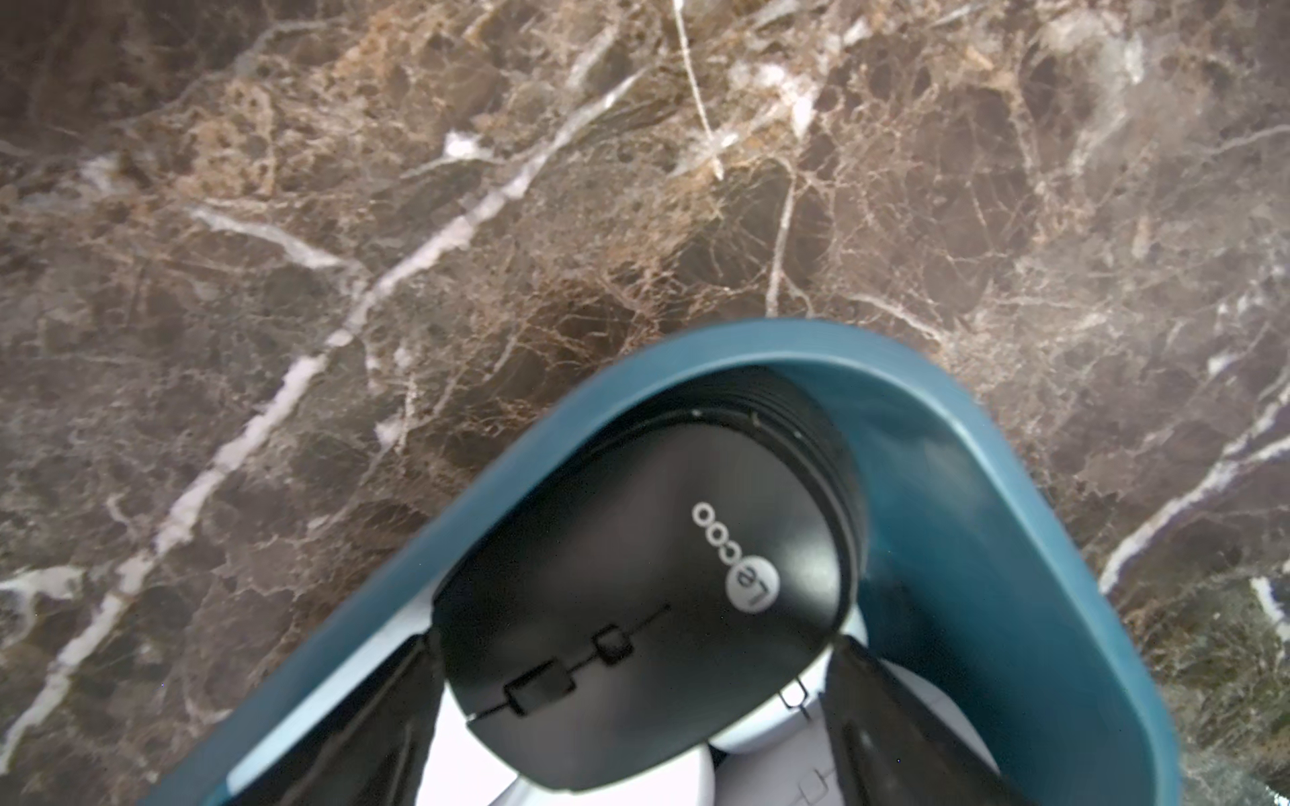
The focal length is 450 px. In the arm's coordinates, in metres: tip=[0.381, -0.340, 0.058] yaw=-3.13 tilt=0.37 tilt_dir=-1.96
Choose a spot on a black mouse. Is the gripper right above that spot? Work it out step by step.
Black mouse: pixel (627, 557)
Going straight down, the gripper lands at: (631, 657)
Gap right in the picture ≈ -0.003 m
Gap up in the picture ≈ 0.026 m
Picture right, in the arm's axes = (cos(yaw), sin(yaw)) = (cos(-3.13), sin(-3.13)) = (-1.000, -0.012)
Picture up, in the arm's axes = (-sin(yaw), cos(yaw)) = (0.012, -1.000)
Move = gap right · picture right + gap up · picture up = -0.003 · (-1.000, -0.012) + 0.026 · (0.012, -1.000) = (0.003, -0.026) m
Target = tip + move = (0.381, -0.340) + (0.003, -0.026) = (0.384, -0.366) m
Distance to move = √(0.003² + (-0.026)²) = 0.026 m
Lined up (within 0.02 m)? 0.026 ≥ 0.02, so no
